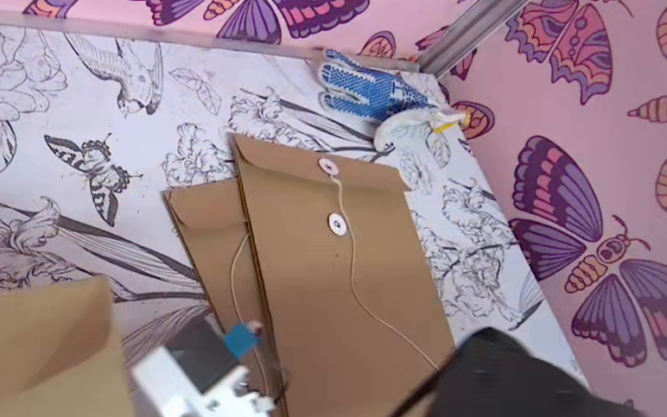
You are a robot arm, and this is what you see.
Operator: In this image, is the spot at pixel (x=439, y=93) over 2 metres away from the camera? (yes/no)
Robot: No
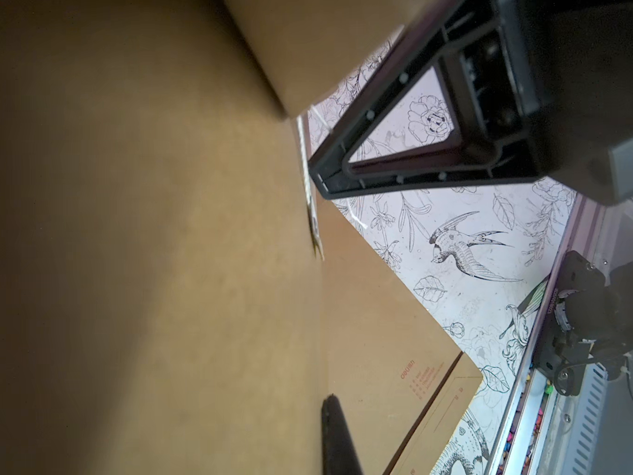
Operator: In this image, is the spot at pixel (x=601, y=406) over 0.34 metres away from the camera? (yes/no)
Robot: Yes
